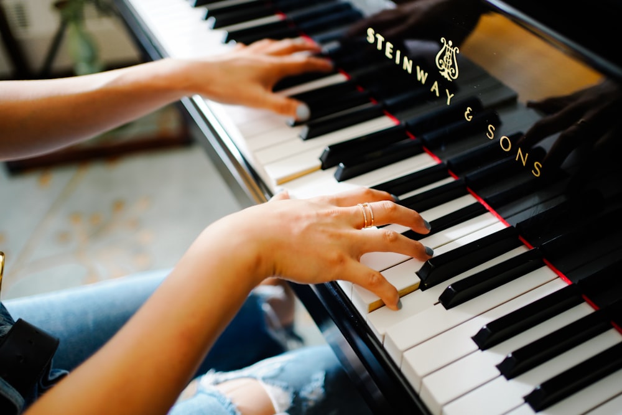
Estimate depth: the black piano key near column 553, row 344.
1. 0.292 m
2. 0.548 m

2. 0.548 m

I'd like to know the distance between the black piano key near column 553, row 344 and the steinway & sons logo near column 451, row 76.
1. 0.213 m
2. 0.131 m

1. 0.213 m

